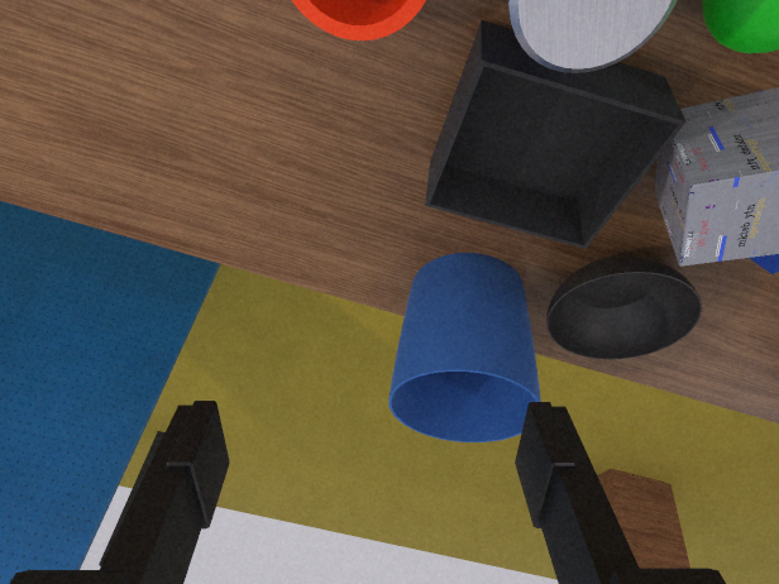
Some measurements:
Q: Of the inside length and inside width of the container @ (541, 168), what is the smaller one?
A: 4 inches
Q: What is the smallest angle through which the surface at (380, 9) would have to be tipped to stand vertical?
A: 0 degrees
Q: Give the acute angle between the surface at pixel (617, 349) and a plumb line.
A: 14 degrees
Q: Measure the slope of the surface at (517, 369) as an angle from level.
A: 89 degrees
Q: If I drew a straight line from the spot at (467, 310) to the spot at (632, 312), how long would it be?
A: 8 inches
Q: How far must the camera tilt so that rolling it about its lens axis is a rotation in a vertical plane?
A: 40 degrees
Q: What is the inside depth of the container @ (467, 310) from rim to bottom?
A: 6 inches
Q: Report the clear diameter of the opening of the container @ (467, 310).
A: 5 inches
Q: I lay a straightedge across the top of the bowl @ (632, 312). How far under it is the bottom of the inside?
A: 2 inches
